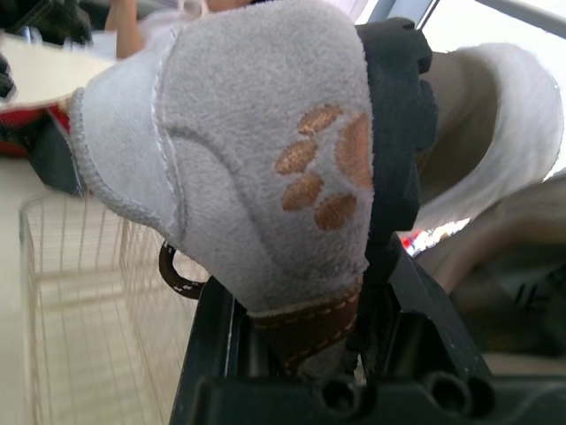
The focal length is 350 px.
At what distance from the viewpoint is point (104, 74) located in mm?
60

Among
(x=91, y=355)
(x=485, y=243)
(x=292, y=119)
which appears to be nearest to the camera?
(x=292, y=119)

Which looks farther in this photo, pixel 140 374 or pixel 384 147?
pixel 140 374

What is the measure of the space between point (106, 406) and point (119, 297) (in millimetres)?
92

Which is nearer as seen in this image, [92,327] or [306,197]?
[306,197]

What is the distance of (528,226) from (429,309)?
0.231ft

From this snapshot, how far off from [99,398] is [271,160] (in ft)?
0.901

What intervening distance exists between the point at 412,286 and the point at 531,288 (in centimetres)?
7.4

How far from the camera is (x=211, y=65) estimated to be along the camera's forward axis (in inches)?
2.04

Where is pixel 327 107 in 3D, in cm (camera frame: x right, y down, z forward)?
(0.6, -1.5, 5.0)

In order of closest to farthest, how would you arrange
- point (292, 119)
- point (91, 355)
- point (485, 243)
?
1. point (292, 119)
2. point (485, 243)
3. point (91, 355)

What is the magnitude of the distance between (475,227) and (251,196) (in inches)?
4.14

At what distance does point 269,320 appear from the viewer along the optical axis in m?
0.057

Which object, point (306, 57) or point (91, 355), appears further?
point (91, 355)

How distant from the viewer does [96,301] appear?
29.8 centimetres

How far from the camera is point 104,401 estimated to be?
246 mm

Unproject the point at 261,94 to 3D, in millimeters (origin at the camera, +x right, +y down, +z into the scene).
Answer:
(-3, -17, 50)

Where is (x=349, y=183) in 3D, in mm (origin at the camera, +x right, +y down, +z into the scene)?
(10, -4, 51)

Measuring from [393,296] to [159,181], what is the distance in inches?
1.78

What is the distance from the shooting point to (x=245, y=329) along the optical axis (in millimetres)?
61

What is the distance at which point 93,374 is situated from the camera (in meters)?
0.256

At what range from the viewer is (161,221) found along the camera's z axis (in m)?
0.060

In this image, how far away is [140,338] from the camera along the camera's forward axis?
0.956ft
